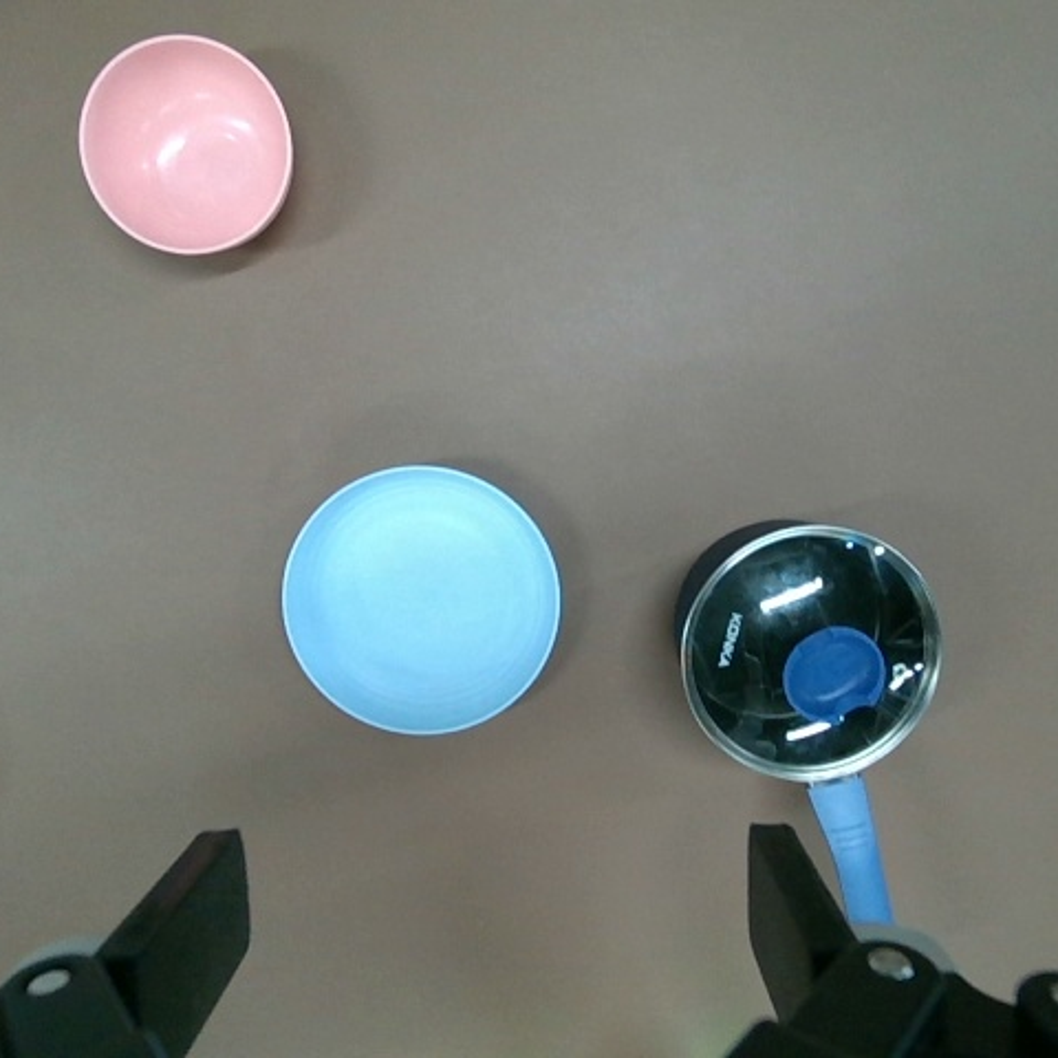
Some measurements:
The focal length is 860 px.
Measured across, the blue plate comes to 202 mm.
The range from the camera to the blue plate is 639 mm.
